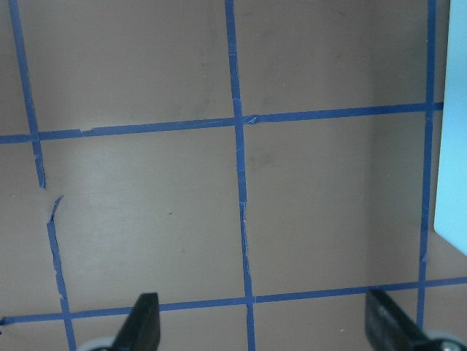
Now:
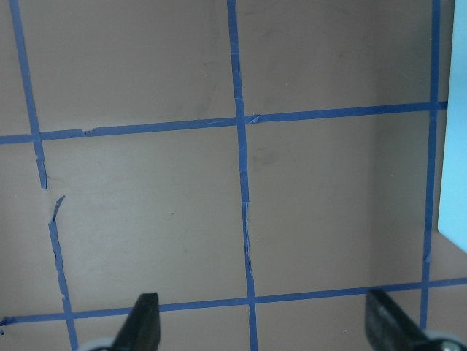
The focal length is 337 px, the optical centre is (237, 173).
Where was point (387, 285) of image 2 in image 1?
[383, 285]
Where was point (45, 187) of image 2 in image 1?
[43, 187]
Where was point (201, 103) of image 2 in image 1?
[199, 103]
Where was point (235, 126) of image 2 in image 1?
[233, 127]
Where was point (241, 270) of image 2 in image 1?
[238, 269]
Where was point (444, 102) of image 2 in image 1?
[440, 103]
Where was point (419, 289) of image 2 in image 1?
[416, 289]
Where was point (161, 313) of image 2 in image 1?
[161, 313]
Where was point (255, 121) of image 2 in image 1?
[252, 122]
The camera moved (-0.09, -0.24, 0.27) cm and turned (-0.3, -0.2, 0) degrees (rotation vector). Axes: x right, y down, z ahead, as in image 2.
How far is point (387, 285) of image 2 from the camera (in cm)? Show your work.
In image 1: (383, 285)
Lens distortion: small
Corrected for the turn = (383, 285) rotated by (0.3, 0.2, 0) degrees = (384, 283)
Shift in x = 384 - 387 = -3 px, too small to triangulate
Depth ≈ 46.2 cm
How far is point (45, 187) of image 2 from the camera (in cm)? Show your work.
In image 1: (43, 187)
Lens distortion: small
Corrected for the turn = (43, 187) rotated by (0.3, 0.2, 0) degrees = (45, 185)
Shift in y = 185 - 187 = -2 px, too small to triangulate
Depth ≈ 41.7 cm
